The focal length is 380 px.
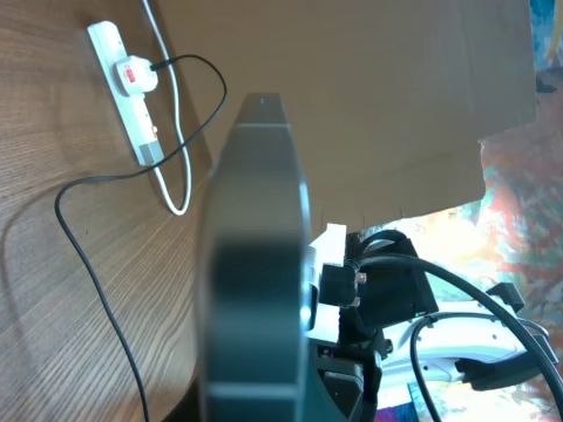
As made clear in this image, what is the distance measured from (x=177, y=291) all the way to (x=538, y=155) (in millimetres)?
2676

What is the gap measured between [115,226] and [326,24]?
669 mm

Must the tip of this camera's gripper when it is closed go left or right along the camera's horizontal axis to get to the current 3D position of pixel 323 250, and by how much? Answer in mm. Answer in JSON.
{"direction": "right", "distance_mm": 25}

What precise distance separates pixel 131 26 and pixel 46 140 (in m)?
0.407

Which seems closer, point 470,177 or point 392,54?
point 392,54

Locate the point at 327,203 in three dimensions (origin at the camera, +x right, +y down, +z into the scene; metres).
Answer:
(0.118, -0.019, 0.997)

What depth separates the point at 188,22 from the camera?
856 mm

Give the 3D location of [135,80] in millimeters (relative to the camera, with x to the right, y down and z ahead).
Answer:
(-202, -180, 513)

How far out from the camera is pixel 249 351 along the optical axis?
0.170ft

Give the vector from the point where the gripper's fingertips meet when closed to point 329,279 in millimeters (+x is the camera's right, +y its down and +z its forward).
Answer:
(28, -2, 84)

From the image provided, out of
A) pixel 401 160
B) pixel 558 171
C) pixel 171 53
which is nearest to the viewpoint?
pixel 171 53

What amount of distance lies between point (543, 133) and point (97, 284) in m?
2.822

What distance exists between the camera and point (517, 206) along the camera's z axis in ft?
8.550

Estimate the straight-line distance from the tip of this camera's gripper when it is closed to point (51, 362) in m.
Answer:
0.284

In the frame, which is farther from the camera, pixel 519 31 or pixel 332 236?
pixel 519 31

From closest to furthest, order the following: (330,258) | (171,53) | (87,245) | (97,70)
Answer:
(330,258) < (87,245) < (97,70) < (171,53)

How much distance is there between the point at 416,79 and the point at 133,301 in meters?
0.782

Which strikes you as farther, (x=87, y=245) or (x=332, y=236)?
(x=87, y=245)

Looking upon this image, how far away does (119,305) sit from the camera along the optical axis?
1.346ft

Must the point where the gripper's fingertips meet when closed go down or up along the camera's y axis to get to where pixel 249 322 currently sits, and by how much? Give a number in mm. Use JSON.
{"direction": "up", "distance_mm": 19}

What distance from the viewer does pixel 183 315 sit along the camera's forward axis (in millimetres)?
560

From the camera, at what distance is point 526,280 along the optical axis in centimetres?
275.6

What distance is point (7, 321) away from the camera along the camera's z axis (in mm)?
267

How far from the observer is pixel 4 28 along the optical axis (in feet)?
1.130

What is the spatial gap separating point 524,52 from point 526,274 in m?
2.335

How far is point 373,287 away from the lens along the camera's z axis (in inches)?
10.33

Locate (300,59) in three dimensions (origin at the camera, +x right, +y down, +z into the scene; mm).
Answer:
(43, -349, 878)
